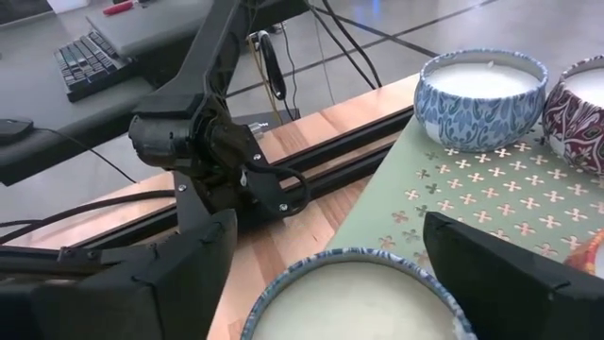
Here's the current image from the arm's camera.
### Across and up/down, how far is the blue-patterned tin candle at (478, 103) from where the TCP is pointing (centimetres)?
Right 7.0 cm, then up 3.6 cm.

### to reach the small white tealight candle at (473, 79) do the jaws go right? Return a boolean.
True

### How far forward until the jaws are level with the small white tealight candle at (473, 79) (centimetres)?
7.3 cm.

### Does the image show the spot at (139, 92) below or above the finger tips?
Above.

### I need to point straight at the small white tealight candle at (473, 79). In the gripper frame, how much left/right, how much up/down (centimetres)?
Right 8.0 cm, then up 4.4 cm.

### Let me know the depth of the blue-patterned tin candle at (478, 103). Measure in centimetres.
14.0 cm.

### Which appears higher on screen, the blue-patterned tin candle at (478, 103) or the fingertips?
The blue-patterned tin candle at (478, 103).

